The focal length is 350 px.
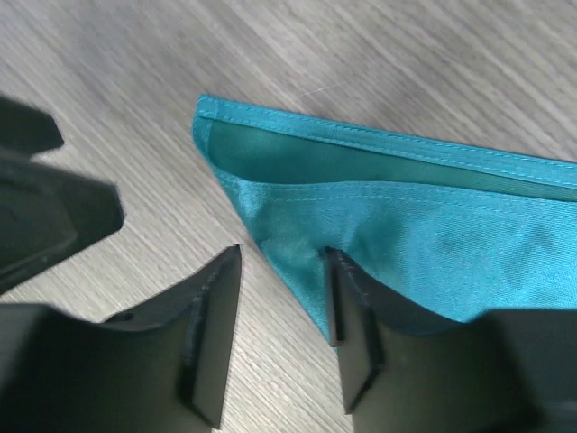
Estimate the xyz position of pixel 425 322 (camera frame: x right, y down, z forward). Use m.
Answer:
(0.028, 0.022, 0.072)

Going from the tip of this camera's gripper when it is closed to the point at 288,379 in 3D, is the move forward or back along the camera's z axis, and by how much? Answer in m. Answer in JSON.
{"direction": "forward", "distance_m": 0.025}

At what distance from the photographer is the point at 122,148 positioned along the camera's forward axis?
17.1cm

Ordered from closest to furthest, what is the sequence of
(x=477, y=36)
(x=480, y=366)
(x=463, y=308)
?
1. (x=480, y=366)
2. (x=477, y=36)
3. (x=463, y=308)

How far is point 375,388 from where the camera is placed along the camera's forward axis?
74 millimetres

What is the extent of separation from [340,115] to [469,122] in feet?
0.155

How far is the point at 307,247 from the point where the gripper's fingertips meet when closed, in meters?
0.011

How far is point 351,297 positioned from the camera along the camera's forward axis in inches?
3.96

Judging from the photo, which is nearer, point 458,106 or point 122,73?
point 458,106

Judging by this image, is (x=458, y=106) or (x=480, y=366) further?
(x=458, y=106)

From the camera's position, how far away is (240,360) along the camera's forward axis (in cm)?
18.0

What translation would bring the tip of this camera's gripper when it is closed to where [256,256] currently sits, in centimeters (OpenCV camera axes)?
(-1.3, 0.1, 1.4)

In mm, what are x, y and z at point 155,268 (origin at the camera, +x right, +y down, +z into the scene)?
(-69, 27, 182)

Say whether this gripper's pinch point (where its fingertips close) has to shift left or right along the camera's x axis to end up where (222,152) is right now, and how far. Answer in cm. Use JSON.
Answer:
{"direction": "left", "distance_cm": 2.7}

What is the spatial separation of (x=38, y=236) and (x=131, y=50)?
113 mm

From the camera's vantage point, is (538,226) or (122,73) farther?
(122,73)

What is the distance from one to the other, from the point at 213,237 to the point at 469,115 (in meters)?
0.119

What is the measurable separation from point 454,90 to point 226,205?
0.104 metres

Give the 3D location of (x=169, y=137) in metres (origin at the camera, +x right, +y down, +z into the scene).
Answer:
(-0.056, -0.036, 0.163)

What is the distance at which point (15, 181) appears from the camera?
7.3cm

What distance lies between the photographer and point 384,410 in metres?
0.072

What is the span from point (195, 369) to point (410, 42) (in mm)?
127

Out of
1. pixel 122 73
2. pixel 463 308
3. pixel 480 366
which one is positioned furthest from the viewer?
pixel 122 73

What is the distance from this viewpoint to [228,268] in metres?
0.123

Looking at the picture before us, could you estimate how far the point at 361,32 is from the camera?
13.0 cm

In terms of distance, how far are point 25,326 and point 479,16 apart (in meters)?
0.147

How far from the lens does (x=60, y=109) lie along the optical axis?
0.579ft
